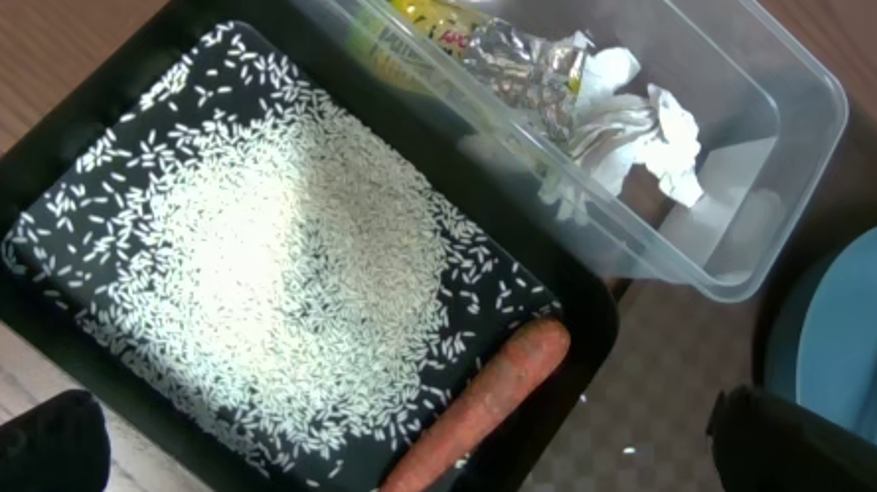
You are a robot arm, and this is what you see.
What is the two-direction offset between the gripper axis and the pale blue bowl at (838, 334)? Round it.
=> Move 27 cm right and 18 cm down.
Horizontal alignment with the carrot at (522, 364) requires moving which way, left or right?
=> Right!
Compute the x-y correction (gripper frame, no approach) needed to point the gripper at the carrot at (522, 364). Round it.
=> It's 6 cm right and 15 cm down in the gripper's frame.
